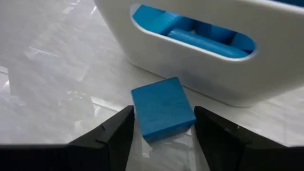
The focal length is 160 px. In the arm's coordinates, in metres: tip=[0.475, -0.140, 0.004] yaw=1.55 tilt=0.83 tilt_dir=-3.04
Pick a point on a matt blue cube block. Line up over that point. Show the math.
Matt blue cube block: pixel (163, 109)
Where the gripper would land: (166, 111)
Gap right in the picture ~ -0.001 m
Gap up in the picture ~ -0.005 m
Picture right, in the arm's axes = (cos(yaw), sin(yaw)) = (cos(1.55), sin(1.55)) = (0.021, 1.000)
Picture up, in the arm's axes = (-sin(yaw), cos(yaw)) = (-1.000, 0.021)
Move = gap right * picture right + gap up * picture up = -0.001 * (0.021, 1.000) + (-0.005) * (-1.000, 0.021) = (0.005, -0.001) m
Goal = tip + move = (0.475, -0.140) + (0.005, -0.001) = (0.480, -0.141) m
Length of the move = sqrt(0.005**2 + (-0.001)**2) = 0.005 m
Lined up already (within 0.02 m)? 0.005 < 0.02, so yes
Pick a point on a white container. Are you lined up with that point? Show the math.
White container: pixel (199, 61)
Where the gripper would land: (166, 111)
Gap right in the picture ~ 0.020 m
Gap up in the picture ~ 0.014 m
Picture right, in the arm's axes = (cos(yaw), sin(yaw)) = (cos(1.55), sin(1.55)) = (0.021, 1.000)
Picture up, in the arm's axes = (-sin(yaw), cos(yaw)) = (-1.000, 0.021)
Move = gap right * picture right + gap up * picture up = 0.020 * (0.021, 1.000) + 0.014 * (-1.000, 0.021) = (-0.014, 0.020) m
Goal = tip + move = (0.475, -0.140) + (-0.014, 0.020) = (0.461, -0.120) m
Length of the move = sqrt((-0.014)**2 + 0.020**2) = 0.024 m
Lined up (within 0.02 m)? 0.024 >= 0.02, so no
